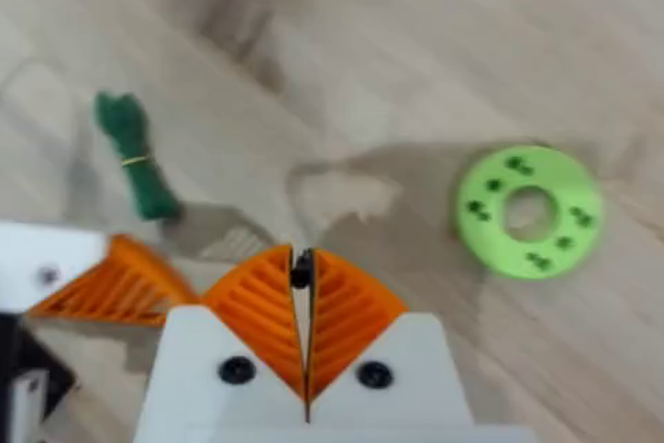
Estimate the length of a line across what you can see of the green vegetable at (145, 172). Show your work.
Real span: about 10.0 cm
Edges: (109, 91), (166, 219)
Span in the image = sqrt((166 - 109)^2 + (219 - 91)^2) = 140 px
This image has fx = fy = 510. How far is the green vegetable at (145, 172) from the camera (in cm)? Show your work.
Distance = focal length * real span / span in the image = 510 * 10.0 / 140 = 36.4 cm
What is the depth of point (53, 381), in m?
0.422
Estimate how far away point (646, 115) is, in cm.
33.3
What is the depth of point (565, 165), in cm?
32.6
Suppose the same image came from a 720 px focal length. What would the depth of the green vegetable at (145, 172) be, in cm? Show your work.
Distance = focal length * real span / span in the image = 720 * 10.0 / 140 = 51.4 cm
